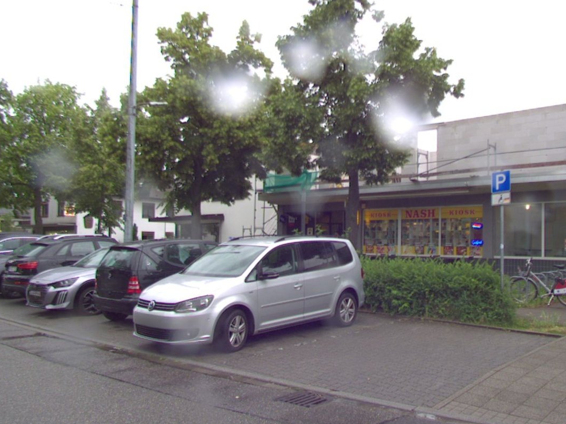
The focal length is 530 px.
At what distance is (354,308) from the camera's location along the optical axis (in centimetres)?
963

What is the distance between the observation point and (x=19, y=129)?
34.8 metres

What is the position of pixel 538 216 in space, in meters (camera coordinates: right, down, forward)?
(11.18, 0.19, 22.33)

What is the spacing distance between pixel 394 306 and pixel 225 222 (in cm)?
2760

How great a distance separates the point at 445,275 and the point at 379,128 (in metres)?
6.27

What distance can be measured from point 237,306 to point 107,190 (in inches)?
926

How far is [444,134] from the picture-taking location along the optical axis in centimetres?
2161

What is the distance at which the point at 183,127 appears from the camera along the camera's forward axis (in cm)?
2442

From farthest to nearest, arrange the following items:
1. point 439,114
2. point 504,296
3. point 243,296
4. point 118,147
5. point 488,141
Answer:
point 118,147 > point 488,141 > point 439,114 > point 504,296 > point 243,296

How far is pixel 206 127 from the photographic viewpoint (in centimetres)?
2285

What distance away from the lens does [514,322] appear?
30.8 ft

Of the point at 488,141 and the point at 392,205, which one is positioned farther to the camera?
the point at 392,205

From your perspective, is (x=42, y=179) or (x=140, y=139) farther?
(x=42, y=179)

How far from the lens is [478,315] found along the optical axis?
31.5ft

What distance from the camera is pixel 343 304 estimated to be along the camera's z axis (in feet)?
30.9

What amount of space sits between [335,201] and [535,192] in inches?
367

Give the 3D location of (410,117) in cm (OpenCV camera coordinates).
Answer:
(387, -281, 1587)

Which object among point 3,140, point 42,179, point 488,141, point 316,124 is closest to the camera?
point 316,124

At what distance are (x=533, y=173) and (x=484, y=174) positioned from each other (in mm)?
2623

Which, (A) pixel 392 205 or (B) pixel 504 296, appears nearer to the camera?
(B) pixel 504 296

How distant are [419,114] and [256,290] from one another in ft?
30.5

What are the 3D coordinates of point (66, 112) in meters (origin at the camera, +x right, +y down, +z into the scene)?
(-14.12, -6.34, 36.50)

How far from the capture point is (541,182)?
59.0 ft
